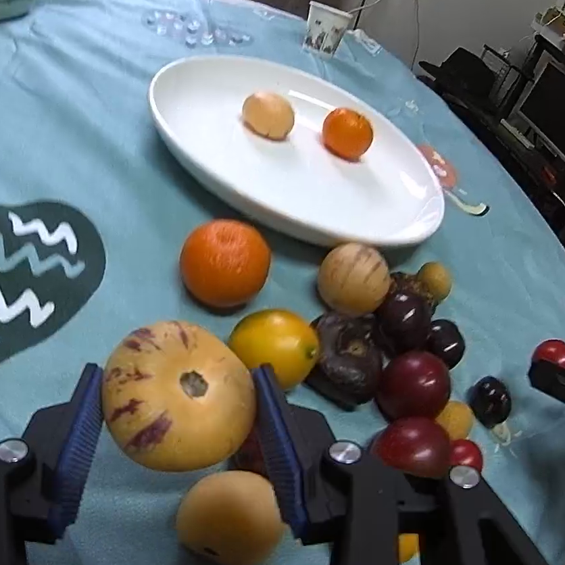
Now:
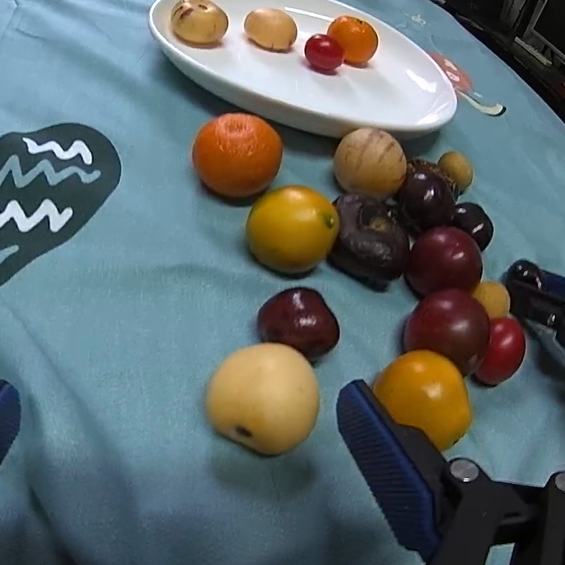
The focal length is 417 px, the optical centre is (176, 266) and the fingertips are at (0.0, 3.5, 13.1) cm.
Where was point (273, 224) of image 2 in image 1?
[255, 350]
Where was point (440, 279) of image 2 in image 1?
[409, 404]
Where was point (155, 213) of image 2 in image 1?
[137, 317]
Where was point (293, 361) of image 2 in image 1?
[260, 490]
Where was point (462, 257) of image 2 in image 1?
[433, 385]
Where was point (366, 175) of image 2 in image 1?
[349, 294]
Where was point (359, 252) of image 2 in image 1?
[335, 377]
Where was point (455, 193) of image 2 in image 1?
[433, 307]
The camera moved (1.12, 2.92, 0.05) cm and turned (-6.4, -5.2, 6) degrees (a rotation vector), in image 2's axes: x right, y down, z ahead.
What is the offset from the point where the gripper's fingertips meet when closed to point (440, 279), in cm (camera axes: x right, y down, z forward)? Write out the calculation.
Same point in image 1: (409, 404)
Lens distortion: too large to triangulate
Depth by eye ≈ 16.4 cm
Right of the camera ≈ 12.1 cm
Down from the camera ≈ 0.6 cm
From the fingertips = (right, down, depth) - fingertips = (12.1, 0.6, 16.4) - (0.0, 3.5, 13.1) = (12.1, -2.9, 3.3) cm
Would the fingertips close on that exact spot? no
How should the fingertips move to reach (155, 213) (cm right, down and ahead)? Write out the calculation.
Same point in image 1: (137, 317)
Lens distortion: small
Without the rotation = (137, 317) rotated by (6.4, 5.2, -6) degrees = (178, 272)
Shift in y = 272 - 213 = 59 px
Pixels from centre = 272 - 266 = 6 px
Depth = (focal length × move down - pixels from centre × move ahead) / shift = (417 × 2.92 - 6 × 0.05) / 59 = (1217.64 - 0.3) / 59 = 1217.34 / 59 = 20.6 cm
Right of the camera = (x - centre x) × depth / focal length = (155 - 176) × 20.6 / 417 = -1.0 cm
Down from the camera = (y - centre y) × depth / focal length = (213 - 266) × 20.6 / 417 = -2.6 cm
From the fingertips = (right, down, depth) - fingertips = (-1.0, -2.6, 20.6) - (0.0, 3.5, 13.1) = (-1.0, -6.1, 7.5) cm
Would the fingertips close on that exact spot? no
